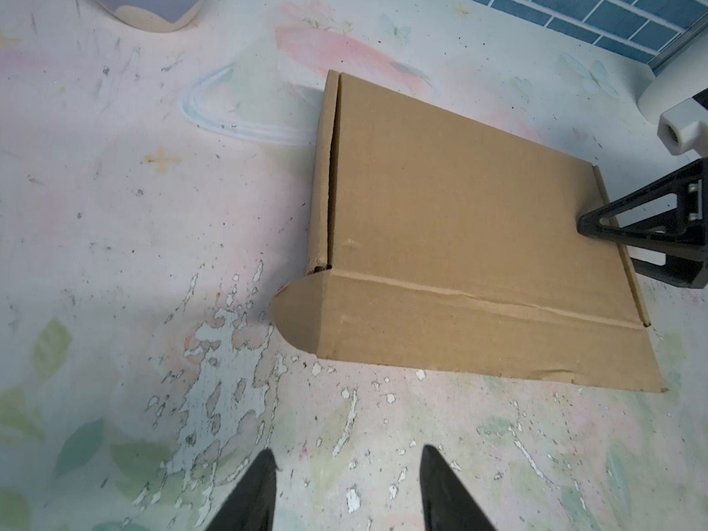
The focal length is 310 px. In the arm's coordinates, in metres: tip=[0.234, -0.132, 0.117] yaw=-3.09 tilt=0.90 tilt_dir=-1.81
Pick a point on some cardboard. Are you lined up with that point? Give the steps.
Cardboard: pixel (455, 275)
Where the gripper would land, going straight down: (288, 430)
Error right in the picture ≈ 0.095 m
Error up in the picture ≈ 0.087 m
Picture right, in the arm's axes = (cos(yaw), sin(yaw)) = (cos(-3.09), sin(-3.09)) = (-0.999, -0.052)
Picture up, in the arm's axes = (-sin(yaw), cos(yaw)) = (0.052, -0.999)
Move = error right · picture right + error up · picture up = 0.095 · (-0.999, -0.052) + 0.087 · (0.052, -0.999) = (-0.090, -0.092) m
New position = tip + move = (0.234, -0.132) + (-0.090, -0.092) = (0.144, -0.224) m
Length of the move = √((-0.090)² + (-0.092)²) = 0.129 m
Lined up (within 0.02 m)? 0.129 ≥ 0.02, so no
